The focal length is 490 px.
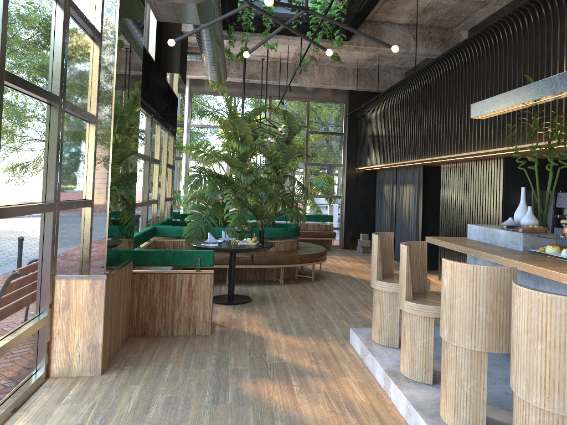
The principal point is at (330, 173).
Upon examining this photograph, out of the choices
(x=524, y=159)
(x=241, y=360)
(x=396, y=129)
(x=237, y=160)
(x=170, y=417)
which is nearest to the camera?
(x=170, y=417)

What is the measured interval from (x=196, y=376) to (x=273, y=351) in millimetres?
851

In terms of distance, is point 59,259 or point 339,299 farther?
point 339,299

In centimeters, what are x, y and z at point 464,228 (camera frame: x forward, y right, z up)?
(761, 208, -86)

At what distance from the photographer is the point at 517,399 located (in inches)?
86.8

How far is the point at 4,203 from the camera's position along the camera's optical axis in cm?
308

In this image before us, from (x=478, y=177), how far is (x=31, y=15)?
19.3ft

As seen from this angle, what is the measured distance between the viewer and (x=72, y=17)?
3861 mm

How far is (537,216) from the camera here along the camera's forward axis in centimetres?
442

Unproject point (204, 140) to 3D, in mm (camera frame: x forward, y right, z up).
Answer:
(12054, -3086, 808)

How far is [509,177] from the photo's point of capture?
6.60 meters

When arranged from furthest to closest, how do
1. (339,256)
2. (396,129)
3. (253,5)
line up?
1. (339,256)
2. (396,129)
3. (253,5)

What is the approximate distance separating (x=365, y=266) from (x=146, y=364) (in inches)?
239

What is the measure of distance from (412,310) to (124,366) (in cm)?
242

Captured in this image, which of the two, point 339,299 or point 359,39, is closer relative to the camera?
point 339,299

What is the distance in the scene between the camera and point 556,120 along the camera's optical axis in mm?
4519

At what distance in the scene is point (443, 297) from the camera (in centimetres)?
298

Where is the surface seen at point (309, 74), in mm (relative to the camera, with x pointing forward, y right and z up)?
(11678, -506, 2348)

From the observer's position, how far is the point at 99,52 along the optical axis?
12.8 ft

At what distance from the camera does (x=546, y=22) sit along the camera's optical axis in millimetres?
4907

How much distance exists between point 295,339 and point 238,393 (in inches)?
53.4

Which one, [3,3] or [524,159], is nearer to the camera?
[3,3]

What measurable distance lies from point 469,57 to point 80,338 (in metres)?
5.49
